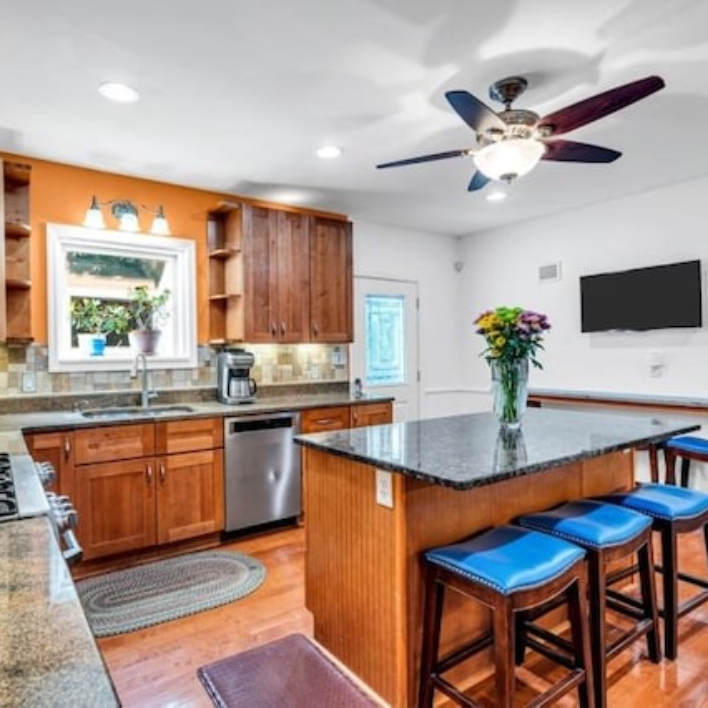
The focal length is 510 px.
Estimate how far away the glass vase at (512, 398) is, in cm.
225.3
